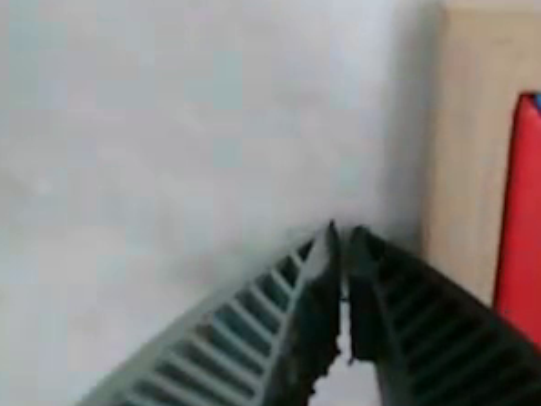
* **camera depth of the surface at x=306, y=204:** 11.4 cm.
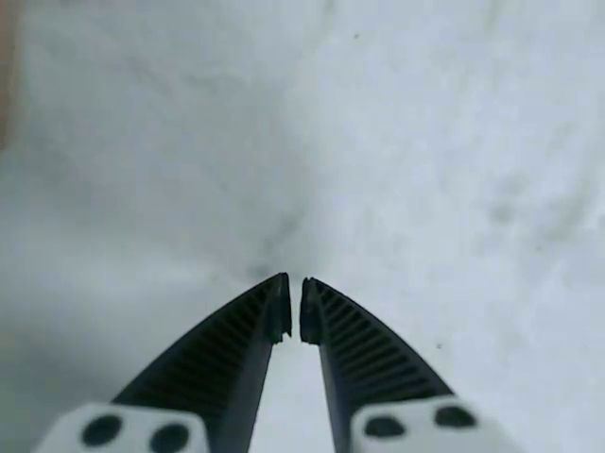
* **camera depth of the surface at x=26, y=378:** 14.1 cm.
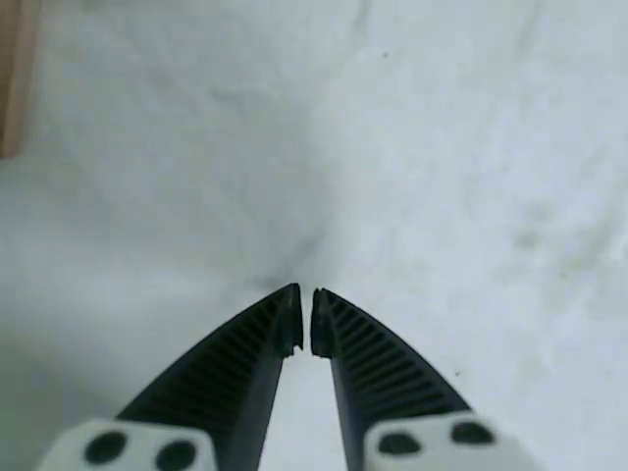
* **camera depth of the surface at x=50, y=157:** 11.3 cm.
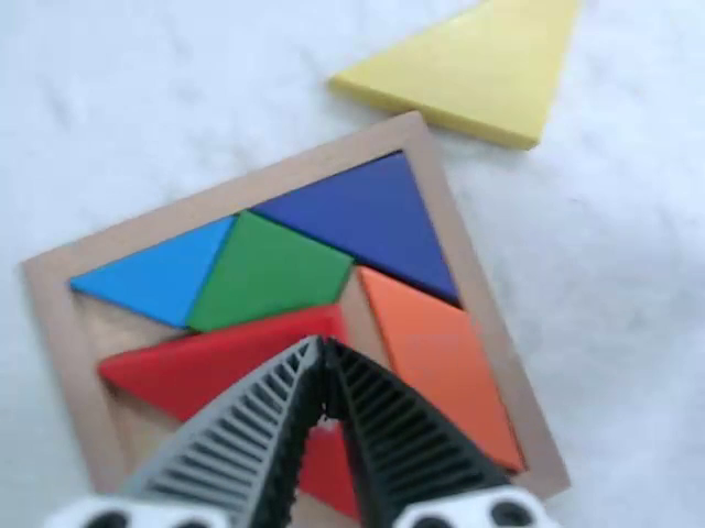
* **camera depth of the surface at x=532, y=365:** 15.2 cm.
